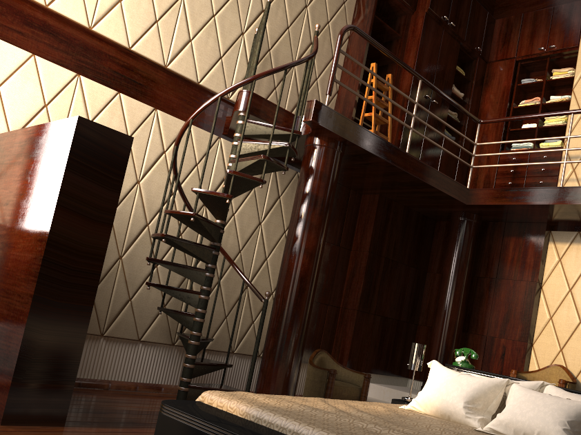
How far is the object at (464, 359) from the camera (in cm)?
416.4
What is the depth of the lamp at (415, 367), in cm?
411.4
